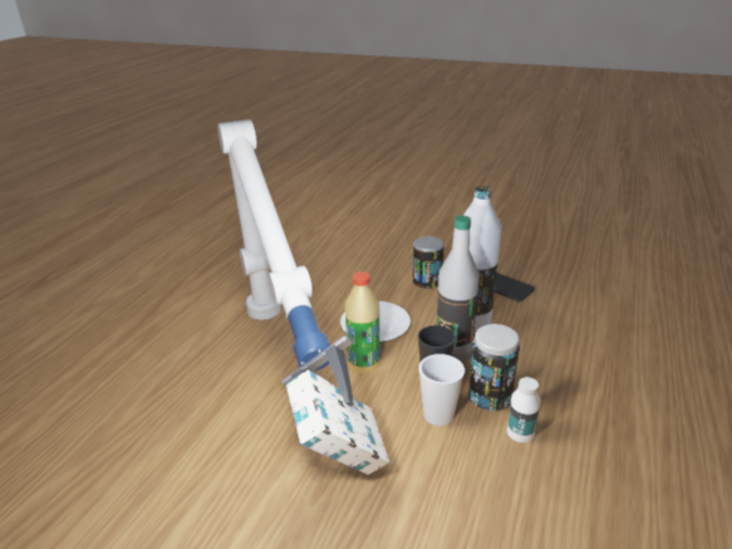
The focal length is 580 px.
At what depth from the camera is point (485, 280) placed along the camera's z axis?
119.7cm

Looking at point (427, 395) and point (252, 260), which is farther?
point (252, 260)

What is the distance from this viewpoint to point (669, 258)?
1.517 meters

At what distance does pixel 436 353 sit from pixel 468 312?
4.87 inches

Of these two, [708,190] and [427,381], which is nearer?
[427,381]

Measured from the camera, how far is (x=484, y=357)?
3.264 feet

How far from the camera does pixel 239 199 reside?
120.7cm

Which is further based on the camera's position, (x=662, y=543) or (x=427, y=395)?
(x=427, y=395)

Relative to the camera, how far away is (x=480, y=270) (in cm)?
118.3

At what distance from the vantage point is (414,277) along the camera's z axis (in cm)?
141.1

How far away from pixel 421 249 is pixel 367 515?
0.659 m

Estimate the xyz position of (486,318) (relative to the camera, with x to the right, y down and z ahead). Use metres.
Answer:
(0.260, 0.095, 1.253)

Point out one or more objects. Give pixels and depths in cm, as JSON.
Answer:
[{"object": "cup", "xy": [440, 392], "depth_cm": 97.2}, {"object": "can", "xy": [427, 261], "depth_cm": 136.8}, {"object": "bottle", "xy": [363, 327], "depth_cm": 109.2}]

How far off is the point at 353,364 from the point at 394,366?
0.085 meters

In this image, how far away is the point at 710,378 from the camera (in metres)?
1.113

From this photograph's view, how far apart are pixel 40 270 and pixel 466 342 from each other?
112.5 centimetres

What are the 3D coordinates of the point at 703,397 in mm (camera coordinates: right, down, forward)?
(624, 228, 1069)

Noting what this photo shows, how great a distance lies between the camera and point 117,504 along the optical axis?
896 millimetres
